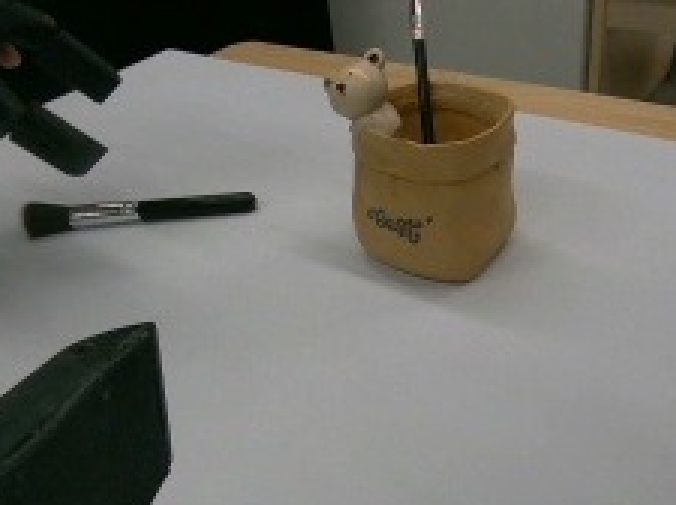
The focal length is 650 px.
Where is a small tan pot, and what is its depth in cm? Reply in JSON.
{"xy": [437, 181], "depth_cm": 29.1}
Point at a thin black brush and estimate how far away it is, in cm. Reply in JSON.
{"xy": [419, 46], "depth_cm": 33.0}
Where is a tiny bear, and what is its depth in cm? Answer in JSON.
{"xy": [359, 94], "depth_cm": 29.0}
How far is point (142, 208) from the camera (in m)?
0.404
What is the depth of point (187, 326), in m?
0.325
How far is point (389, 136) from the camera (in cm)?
29.0
